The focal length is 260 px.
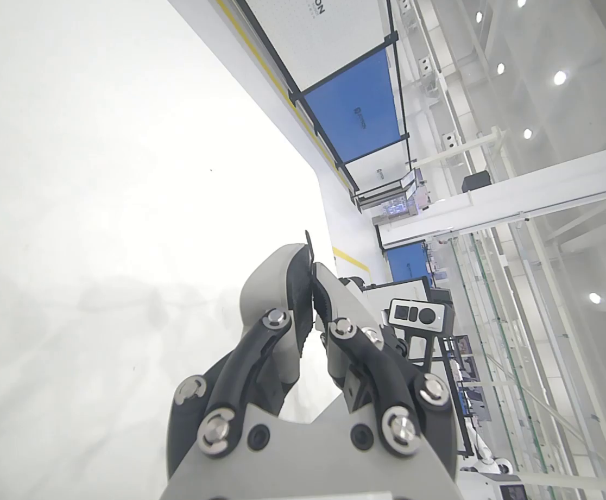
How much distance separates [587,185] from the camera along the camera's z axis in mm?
2980

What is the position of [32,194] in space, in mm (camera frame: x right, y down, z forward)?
(-177, -36, 167)

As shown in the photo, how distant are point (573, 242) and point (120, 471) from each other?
577.6cm

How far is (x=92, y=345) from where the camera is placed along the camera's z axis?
170mm

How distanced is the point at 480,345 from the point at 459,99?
5113 millimetres

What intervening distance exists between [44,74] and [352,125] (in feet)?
10.330

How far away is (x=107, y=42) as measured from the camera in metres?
0.246

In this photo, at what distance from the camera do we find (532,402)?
4086 mm

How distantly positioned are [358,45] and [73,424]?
114.25 inches

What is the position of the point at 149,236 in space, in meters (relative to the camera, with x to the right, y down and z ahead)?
(-0.140, -0.012, 0.229)

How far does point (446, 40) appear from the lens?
5.005m

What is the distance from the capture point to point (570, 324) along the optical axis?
3.791 metres

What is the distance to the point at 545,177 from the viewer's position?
129.73 inches

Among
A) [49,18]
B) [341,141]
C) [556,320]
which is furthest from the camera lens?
[556,320]

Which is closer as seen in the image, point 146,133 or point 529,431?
point 146,133

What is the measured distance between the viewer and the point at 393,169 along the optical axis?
3.693 m

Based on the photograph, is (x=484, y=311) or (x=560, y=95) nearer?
(x=560, y=95)

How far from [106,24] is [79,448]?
359mm

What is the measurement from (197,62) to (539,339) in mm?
6218

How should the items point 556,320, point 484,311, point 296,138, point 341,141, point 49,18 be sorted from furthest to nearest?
point 484,311 → point 556,320 → point 341,141 → point 296,138 → point 49,18

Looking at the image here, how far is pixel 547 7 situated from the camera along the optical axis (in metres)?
3.325

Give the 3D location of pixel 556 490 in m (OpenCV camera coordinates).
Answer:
(4.413, 4.181, 3.540)
